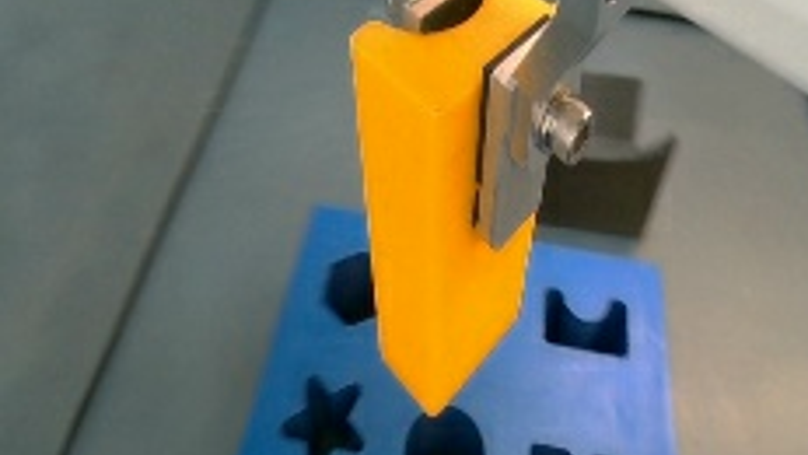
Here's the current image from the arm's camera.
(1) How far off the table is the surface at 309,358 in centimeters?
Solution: about 4.9 cm
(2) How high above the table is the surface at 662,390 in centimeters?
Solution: about 4.9 cm
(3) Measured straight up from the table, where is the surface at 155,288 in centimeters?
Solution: about 0.0 cm
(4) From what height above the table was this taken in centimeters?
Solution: about 32.1 cm
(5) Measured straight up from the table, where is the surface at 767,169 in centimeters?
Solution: about 0.0 cm
